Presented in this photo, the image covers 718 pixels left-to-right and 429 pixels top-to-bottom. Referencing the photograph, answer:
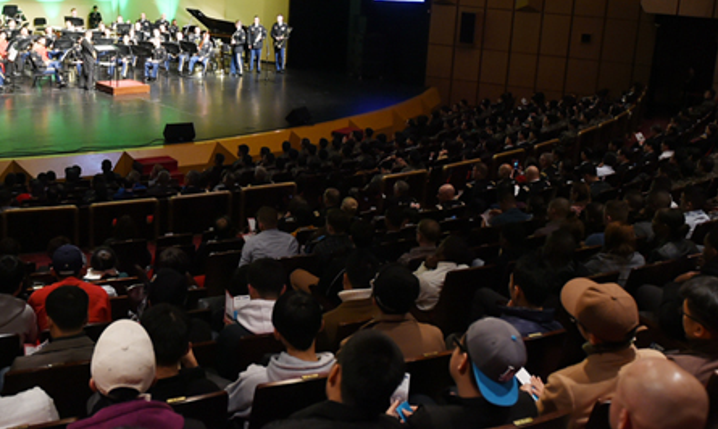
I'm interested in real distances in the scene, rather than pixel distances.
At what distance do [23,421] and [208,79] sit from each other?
49.0ft

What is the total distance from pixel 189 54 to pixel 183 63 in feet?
0.81

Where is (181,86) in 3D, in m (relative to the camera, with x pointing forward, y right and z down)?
(16.44, -3.37, -2.44)

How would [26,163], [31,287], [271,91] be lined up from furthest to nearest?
[271,91], [26,163], [31,287]

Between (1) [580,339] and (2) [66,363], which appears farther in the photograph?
(1) [580,339]

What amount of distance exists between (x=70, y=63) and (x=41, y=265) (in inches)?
387

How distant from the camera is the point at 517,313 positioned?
12.8ft

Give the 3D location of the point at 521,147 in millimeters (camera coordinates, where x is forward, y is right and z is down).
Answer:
(10794, 2022, -834)

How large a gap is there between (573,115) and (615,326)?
36.9 ft

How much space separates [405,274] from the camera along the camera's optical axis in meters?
3.65

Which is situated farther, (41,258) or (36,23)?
(36,23)

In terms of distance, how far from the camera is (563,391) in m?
2.91

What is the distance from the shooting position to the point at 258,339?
3826 millimetres

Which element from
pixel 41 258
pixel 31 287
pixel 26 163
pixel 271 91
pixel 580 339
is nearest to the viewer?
pixel 580 339

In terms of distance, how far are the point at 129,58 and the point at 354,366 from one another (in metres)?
14.9

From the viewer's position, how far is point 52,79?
16.2 meters

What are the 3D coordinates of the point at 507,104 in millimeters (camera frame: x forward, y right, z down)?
(15079, 2578, -1923)

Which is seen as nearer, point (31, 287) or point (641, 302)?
point (641, 302)

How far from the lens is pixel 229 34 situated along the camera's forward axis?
18.2 m

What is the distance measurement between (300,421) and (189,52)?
15.7 meters

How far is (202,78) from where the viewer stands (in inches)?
686

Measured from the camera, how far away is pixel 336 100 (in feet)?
53.7

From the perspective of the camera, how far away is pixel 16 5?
1940 centimetres
